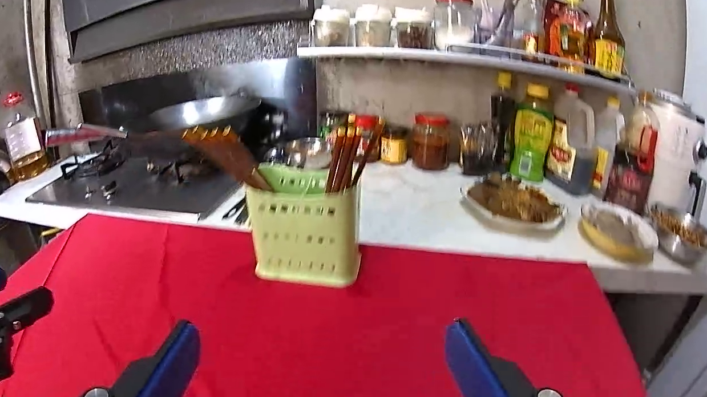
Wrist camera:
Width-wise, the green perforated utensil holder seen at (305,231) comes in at 5.3in.
